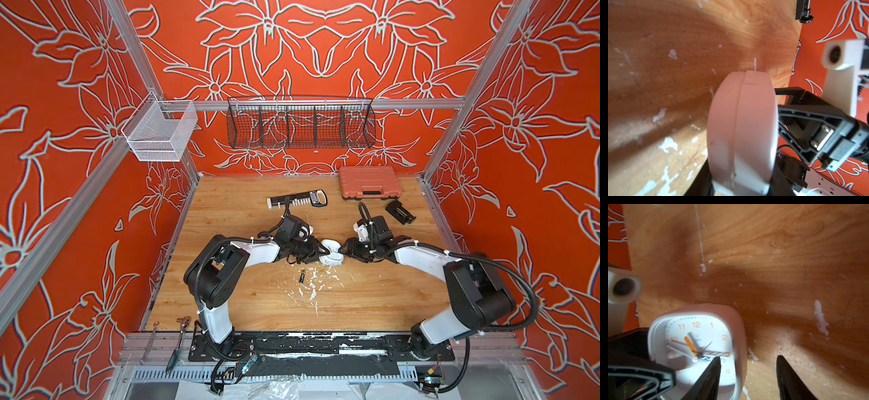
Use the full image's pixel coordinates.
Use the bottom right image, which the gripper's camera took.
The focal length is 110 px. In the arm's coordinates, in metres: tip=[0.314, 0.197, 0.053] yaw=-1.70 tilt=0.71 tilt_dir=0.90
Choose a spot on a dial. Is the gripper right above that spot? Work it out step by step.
Dial: at (704, 333)
Where the gripper would land: (771, 342)
Error right in the image ≈ -0.052 m
Error up in the image ≈ 0.014 m
Image right, in the arm's axes = (cos(yaw), sin(yaw)) = (cos(-1.70), sin(-1.70)) = (-0.129, -0.992)
Image up, in the arm's axes = (-sin(yaw), cos(yaw)) = (0.992, -0.129)
Move = error right × image right + error up × image up = -0.052 × (-0.129, -0.992) + 0.014 × (0.992, -0.129) = (0.021, 0.050) m
New position = tip + move = (0.314, 0.197) + (0.021, 0.050) = (0.335, 0.247) m
Distance to move = √(0.021² + 0.050²) = 0.054 m
Lined up (within 0.02 m)? 0.054 ≥ 0.02, so no
